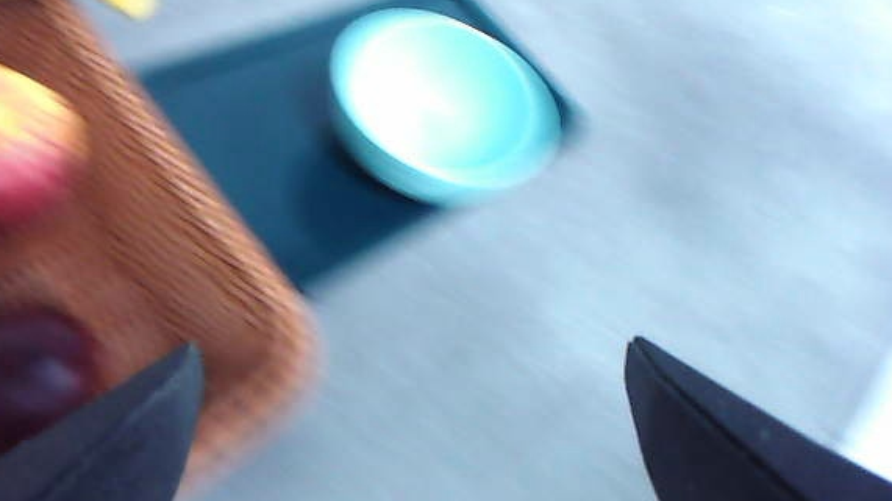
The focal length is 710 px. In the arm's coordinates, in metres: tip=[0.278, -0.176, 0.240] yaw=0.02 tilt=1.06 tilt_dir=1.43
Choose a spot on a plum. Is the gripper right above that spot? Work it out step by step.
Plum: at (7, 380)
Spot straight below the gripper: below the image
Offset right in the image ≈ -0.103 m
Offset up in the image ≈ 0.046 m
Image right, in the arm's axes = (cos(yaw), sin(yaw)) = (cos(0.02), sin(0.02)) = (1.000, 0.020)
Image up, in the arm's axes = (-sin(yaw), cos(yaw)) = (-0.020, 1.000)
Move = offset right × image right + offset up × image up = -0.103 × (1.000, 0.020) + 0.046 × (-0.020, 1.000) = (-0.104, 0.044) m
New position = tip + move = (0.278, -0.176) + (-0.104, 0.044) = (0.174, -0.132) m
Distance to move = √((-0.104)² + 0.044²) = 0.113 m
Lined up (within 0.02 m)? 0.113 ≥ 0.02, so no
